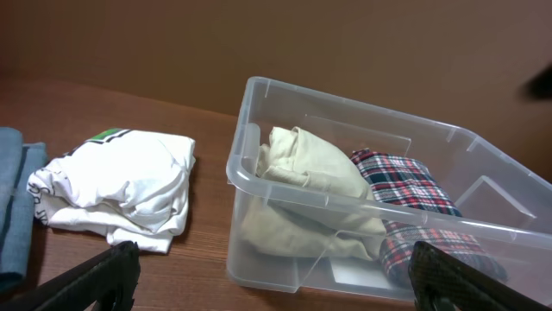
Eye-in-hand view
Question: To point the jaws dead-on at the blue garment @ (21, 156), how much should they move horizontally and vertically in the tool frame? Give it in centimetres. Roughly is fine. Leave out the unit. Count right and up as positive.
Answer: -28, -6

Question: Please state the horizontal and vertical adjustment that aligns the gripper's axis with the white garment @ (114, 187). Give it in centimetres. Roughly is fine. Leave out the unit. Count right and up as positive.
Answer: -16, -8

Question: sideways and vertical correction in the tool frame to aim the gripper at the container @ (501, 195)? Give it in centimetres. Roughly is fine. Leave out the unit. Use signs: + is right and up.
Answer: 31, -15

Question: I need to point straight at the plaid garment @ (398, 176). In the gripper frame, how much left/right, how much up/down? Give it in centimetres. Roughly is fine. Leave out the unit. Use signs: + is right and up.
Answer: 17, -13

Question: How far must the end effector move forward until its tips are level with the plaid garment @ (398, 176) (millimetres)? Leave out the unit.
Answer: 278

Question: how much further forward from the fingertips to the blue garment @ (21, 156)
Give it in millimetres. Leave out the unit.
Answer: 202

